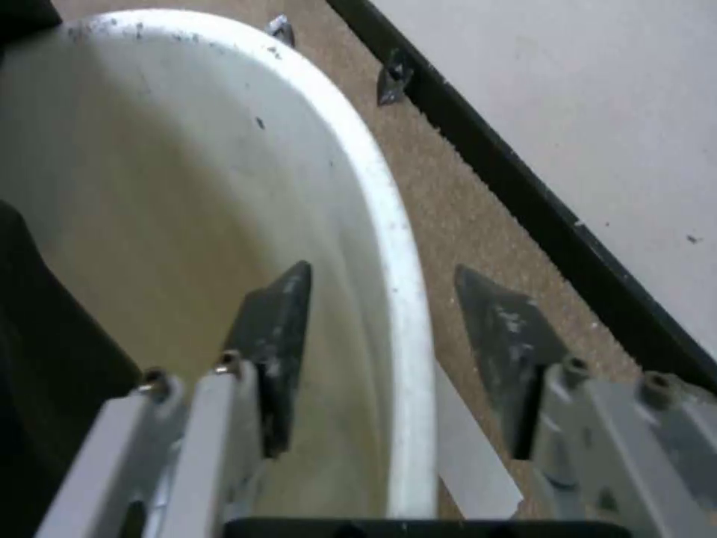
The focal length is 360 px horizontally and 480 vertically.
Input: What distance is the spot at <421, 172> from the camera at? Reply in plain English.
Output: As far as I can tell, the spot at <421, 172> is 0.457 meters from the camera.
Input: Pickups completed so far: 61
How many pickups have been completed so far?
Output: So far, 61 pickups have been completed.
Input: depth from camera for the spot at <631, 340>
Reply in plain English.
Output: The spot at <631, 340> lies at roughly 0.350 meters from the camera.
Input: Estimate depth: the spot at <554, 300>. Reply in plain English.
Output: The spot at <554, 300> appears at a camera distance of 0.382 meters.
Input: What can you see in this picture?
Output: Gripper fingers, a rounded container, a brown surface, a black strip, a pale panel
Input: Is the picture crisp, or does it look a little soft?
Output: It looks a little soft, with fine details somewhat blurred.
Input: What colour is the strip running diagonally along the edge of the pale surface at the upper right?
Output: The strip is black.
Input: Depth check: which is nearer the camera, the trash bin at pixel <404, 299> or the spot at <154, 92>? Reply in plain English.
Output: Of the trash bin at pixel <404, 299> and the spot at <154, 92>, the one in front from the camera's view is the trash bin at pixel <404, 299>.
